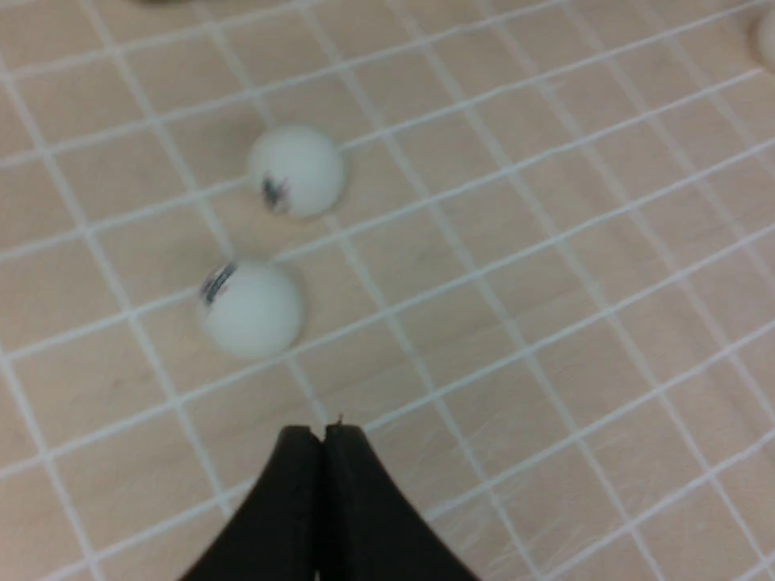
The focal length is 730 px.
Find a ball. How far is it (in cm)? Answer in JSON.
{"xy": [296, 160], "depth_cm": 29.0}
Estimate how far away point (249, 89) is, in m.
0.343
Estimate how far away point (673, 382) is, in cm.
32.9
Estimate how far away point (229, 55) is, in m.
0.348
